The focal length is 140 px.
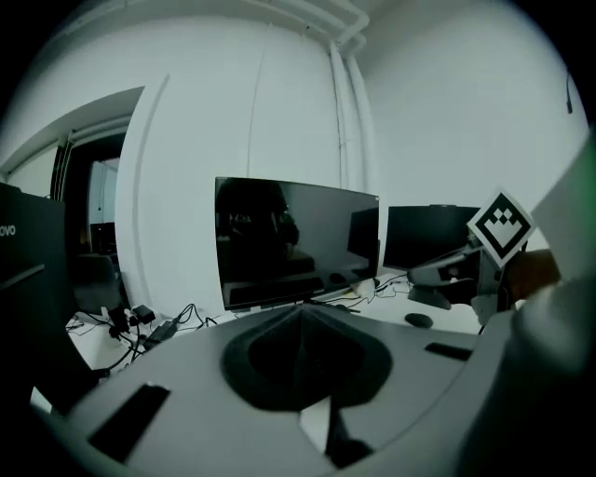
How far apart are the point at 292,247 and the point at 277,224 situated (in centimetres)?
8.1

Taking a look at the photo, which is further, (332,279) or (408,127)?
(408,127)

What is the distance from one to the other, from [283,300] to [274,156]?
0.600 m

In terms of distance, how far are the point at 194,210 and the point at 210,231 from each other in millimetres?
107

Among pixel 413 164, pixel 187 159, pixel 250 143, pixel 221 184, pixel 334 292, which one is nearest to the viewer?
pixel 221 184

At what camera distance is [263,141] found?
0.555 metres

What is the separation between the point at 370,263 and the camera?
571 millimetres

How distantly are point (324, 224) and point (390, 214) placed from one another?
45.6 cm

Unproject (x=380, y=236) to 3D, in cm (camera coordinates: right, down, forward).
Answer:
(58.2, -1.3, 92.6)

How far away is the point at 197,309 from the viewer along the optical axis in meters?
0.483

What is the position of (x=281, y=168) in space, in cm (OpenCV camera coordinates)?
(-8.1, -32.5, 61.0)

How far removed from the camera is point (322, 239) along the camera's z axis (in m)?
0.460

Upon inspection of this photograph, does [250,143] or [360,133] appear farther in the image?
[360,133]

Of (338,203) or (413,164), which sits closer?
(338,203)

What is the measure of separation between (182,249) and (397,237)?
97.3cm

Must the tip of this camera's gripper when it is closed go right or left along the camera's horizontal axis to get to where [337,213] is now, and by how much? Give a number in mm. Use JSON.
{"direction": "right", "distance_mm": 126}

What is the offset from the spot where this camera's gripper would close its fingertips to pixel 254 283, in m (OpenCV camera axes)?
(-0.136, 0.078, 0.273)

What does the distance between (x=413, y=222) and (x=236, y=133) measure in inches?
35.89

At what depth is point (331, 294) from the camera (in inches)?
24.99

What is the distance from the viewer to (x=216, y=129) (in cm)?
45.6

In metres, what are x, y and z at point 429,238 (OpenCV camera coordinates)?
(0.596, 0.000, 0.506)

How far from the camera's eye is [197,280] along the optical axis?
48.8 cm

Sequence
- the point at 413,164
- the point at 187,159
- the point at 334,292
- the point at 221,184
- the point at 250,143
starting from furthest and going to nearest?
1. the point at 413,164
2. the point at 334,292
3. the point at 250,143
4. the point at 187,159
5. the point at 221,184

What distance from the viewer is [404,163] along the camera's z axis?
798mm

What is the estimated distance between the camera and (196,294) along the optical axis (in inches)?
19.07

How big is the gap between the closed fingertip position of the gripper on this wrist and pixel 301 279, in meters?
0.341

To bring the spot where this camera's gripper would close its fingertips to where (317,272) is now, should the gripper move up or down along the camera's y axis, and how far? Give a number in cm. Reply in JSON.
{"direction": "down", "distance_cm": 6.3}
